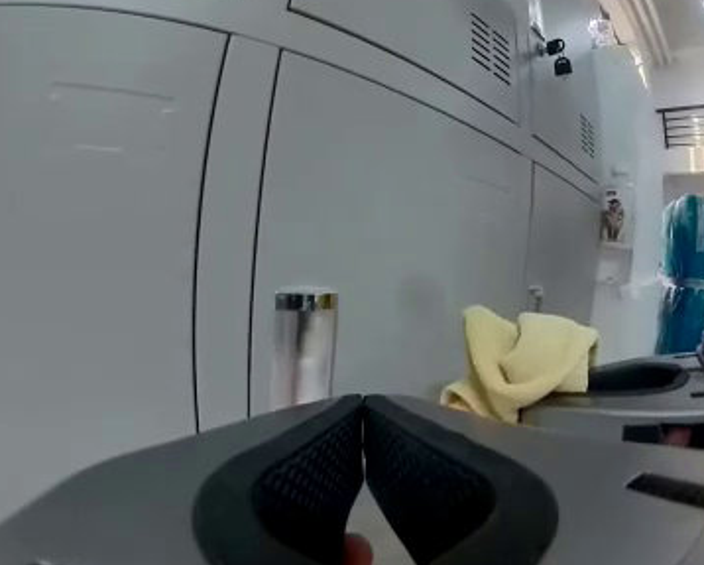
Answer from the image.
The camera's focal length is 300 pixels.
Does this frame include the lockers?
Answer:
yep
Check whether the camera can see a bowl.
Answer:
nope
